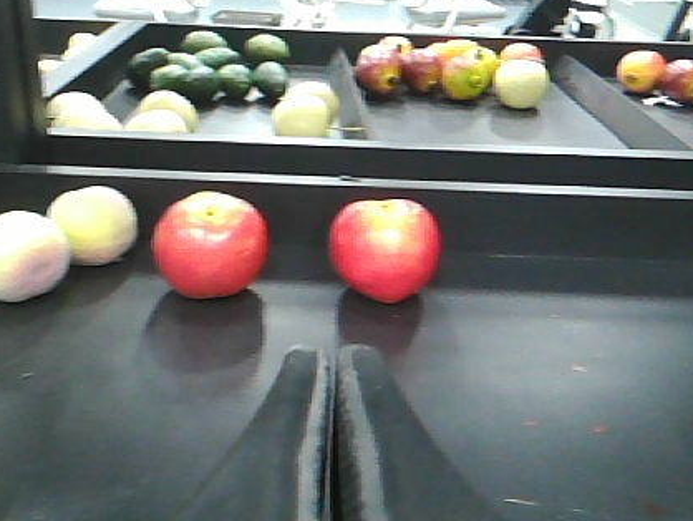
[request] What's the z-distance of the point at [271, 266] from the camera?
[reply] The z-distance from the camera to the point at [271, 266] is 31.6 inches.
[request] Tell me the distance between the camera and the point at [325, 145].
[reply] Looking through the camera, the point at [325, 145] is about 35.8 inches away.
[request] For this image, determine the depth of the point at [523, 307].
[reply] From the lens, the point at [523, 307] is about 29.3 inches away.
